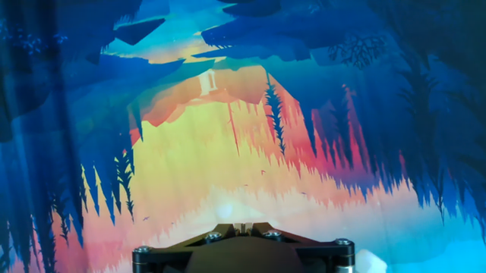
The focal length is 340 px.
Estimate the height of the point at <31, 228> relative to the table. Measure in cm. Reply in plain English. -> Its height is 2 centimeters.
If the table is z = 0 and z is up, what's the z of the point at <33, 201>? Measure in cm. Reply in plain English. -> It's 2 centimeters up.
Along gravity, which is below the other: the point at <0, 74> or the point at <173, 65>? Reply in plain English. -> It's the point at <173, 65>.
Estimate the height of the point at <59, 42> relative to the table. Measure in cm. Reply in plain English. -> Its height is 0 centimeters.
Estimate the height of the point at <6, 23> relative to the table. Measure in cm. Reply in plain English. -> Its height is 2 centimeters.
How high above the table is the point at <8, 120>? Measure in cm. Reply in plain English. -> It's 2 centimeters up.
